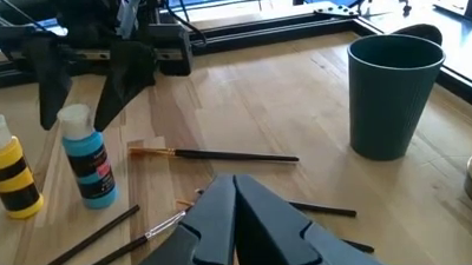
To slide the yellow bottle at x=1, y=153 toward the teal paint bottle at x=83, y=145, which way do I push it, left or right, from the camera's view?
Right.

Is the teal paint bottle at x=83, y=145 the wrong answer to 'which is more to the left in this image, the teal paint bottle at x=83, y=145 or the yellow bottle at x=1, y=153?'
Yes.

